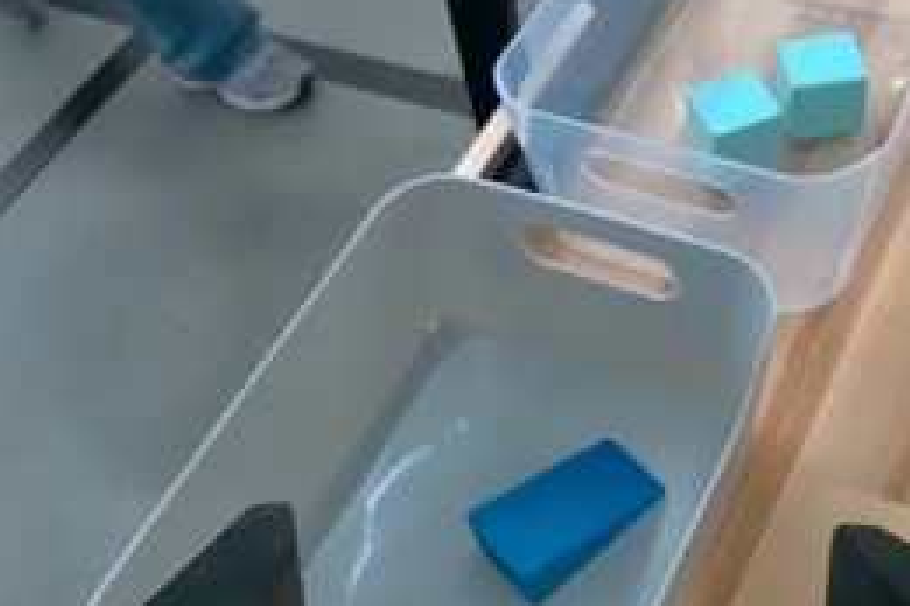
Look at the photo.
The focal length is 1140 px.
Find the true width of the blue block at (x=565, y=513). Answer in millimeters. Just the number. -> 31
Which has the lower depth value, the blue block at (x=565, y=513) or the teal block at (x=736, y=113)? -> blue block
